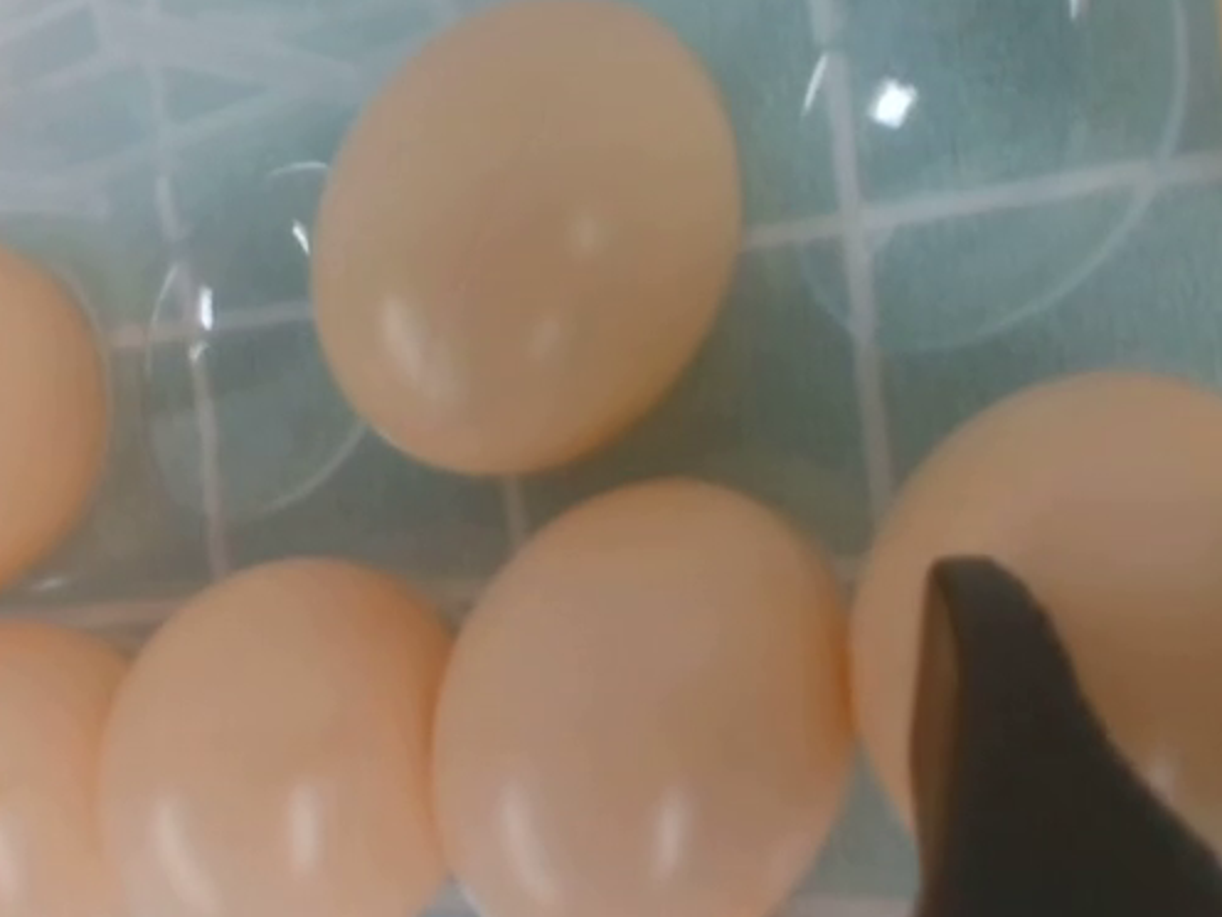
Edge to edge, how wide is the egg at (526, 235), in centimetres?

5.1 cm

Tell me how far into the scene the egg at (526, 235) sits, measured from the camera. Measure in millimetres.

146 mm

